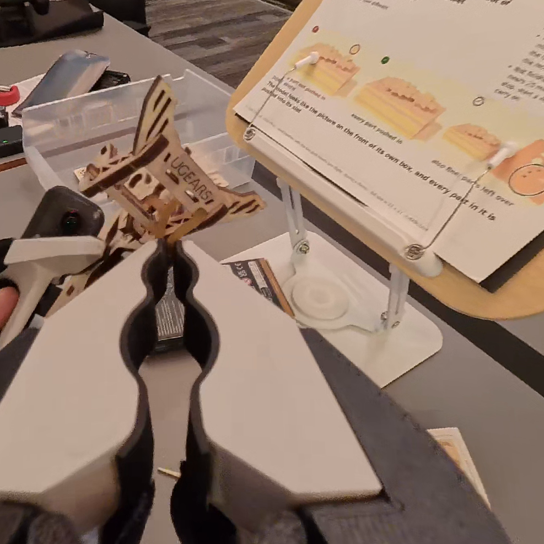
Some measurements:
What is the true 3D distance from the spot at pixel 329,396 to the grey table at pixel 536,444, in centimetres? Number only.
=> 44.3
What is the true 3D distance from the instruction sheet at pixel 501,32 to the wooden model at pixel 157,166, in centimetres? Number only.
=> 32.2
What is the true 3D distance from the thin tan strip at pixel 181,227 to the spot at pixel 364,192, in centimetres? Number only.
=> 24.9
What is the true 3D distance from the spot at pixel 513,125 to the spot at pixel 327,198, in centimetres? Number only.
=> 12.6
What is the true 3D distance from the spot at pixel 354,97 to the spot at pixel 184,226, in centimetres? Number only.
=> 30.5
From where this photo was taken, how far away is the thin tan strip at pixel 181,227, in centimetres? Number only.
=> 15.0
